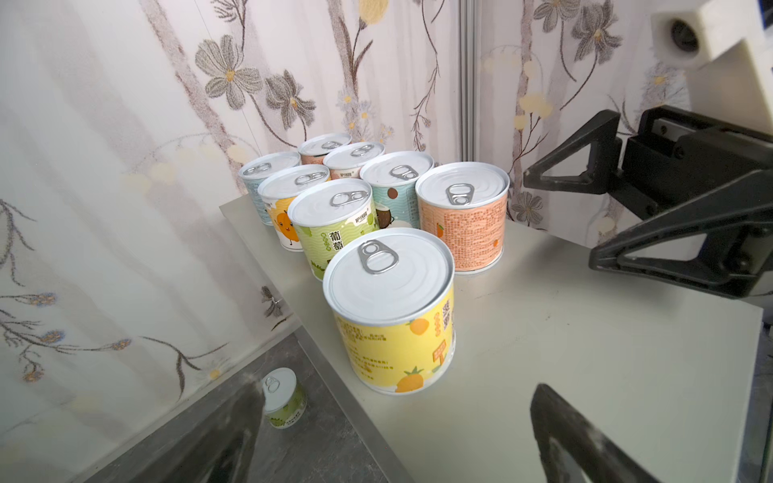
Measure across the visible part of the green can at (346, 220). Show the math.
Actual size ≈ 6.7 cm
Edge pixels: (300, 240), (375, 209)
Apparent size = √((375 - 300)² + (240 - 209)²) = 81 px
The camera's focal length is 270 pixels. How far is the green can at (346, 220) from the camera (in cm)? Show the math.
Depth = focal length × actual size / apparent size = 270 × 6.7 / 81 = 22.3 cm
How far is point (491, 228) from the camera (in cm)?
20.7
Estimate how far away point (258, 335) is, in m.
0.65
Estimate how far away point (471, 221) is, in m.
0.20
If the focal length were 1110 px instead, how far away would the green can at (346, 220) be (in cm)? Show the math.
Depth = focal length × actual size / apparent size = 1110 × 6.7 / 81 = 91.8 cm
